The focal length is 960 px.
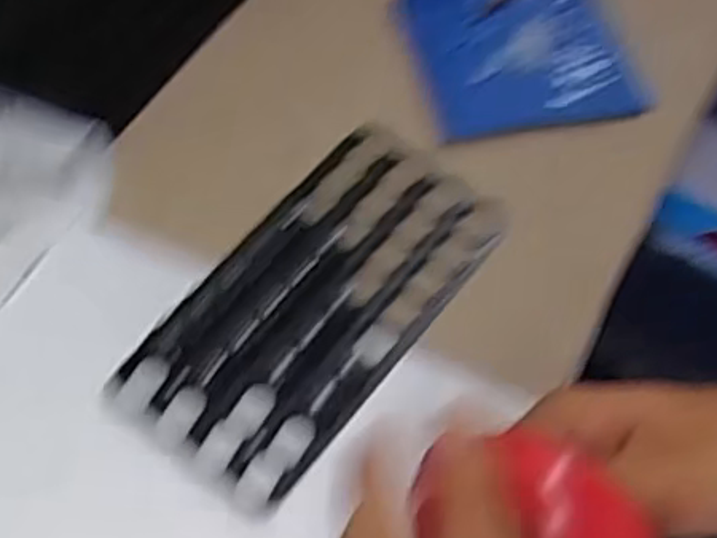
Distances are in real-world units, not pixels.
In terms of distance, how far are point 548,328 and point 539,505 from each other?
0.995 feet

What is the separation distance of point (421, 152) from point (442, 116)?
0.023m

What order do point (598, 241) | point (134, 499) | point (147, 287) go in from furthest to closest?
point (598, 241) → point (147, 287) → point (134, 499)

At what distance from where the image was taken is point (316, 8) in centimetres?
59.1

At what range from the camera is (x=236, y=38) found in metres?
0.556

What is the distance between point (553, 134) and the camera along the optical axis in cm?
51.2

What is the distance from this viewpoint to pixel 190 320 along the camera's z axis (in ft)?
1.459

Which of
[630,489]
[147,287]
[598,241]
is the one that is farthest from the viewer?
[598,241]

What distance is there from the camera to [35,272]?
1.480 feet

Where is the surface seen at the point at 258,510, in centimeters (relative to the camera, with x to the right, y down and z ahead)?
(-4.3, 10.4, 41.2)

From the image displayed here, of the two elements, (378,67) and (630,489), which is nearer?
(630,489)

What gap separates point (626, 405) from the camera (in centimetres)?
34.4

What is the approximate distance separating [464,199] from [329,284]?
0.284 ft

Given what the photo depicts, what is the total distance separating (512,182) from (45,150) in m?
0.245

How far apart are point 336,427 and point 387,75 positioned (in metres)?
0.268

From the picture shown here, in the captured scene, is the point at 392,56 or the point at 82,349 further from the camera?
the point at 392,56

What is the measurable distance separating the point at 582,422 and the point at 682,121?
0.254 meters

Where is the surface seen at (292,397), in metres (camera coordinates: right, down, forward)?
(-0.030, 0.058, 0.432)

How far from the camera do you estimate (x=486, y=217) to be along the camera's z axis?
0.484 meters

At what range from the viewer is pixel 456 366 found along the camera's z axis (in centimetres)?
44.7

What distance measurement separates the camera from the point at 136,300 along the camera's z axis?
0.454 m

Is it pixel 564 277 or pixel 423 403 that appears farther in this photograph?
pixel 564 277

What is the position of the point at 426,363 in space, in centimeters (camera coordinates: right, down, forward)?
(3.1, 4.4, 44.0)
